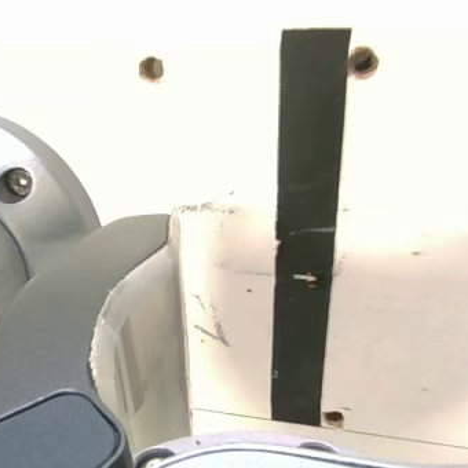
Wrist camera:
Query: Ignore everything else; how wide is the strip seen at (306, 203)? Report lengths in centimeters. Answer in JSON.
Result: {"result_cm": 2.0}
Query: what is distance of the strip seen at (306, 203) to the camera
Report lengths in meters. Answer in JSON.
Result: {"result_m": 0.178}
